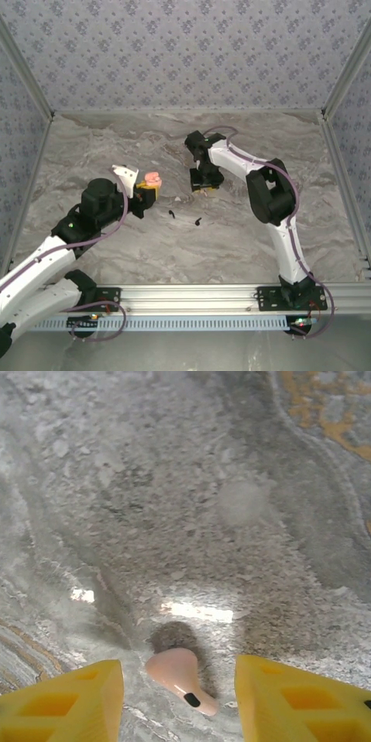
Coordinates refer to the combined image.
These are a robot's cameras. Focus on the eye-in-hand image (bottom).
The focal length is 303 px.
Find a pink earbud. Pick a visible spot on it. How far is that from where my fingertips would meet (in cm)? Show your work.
Where the fingertips would meet: at (178, 670), depth ≈ 9.3 cm
Pink earbud: at (174, 668), depth ≈ 9.4 cm
Ahead = object depth - fingertip depth = 9.4 - 9.3 = 0.1 cm
Right of the fingertips ≈ -0.1 cm
Down from the fingertips ≈ 0.0 cm
Straight-line distance = √(ahead² + right² + down²) = √(0.1² + (-0.1)² + 0.0²) = 0.1 cm
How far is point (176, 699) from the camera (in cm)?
11.0
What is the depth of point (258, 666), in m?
0.080
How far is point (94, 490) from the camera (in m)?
0.080
